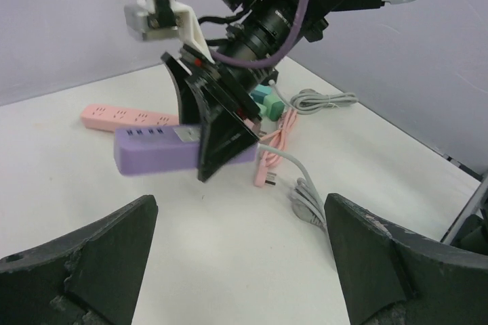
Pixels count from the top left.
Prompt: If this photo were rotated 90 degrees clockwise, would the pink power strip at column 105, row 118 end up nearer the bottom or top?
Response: Top.

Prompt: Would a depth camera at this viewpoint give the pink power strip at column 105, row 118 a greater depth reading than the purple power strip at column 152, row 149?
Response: Yes.

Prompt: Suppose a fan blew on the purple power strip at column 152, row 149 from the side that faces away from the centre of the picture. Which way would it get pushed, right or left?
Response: Right.

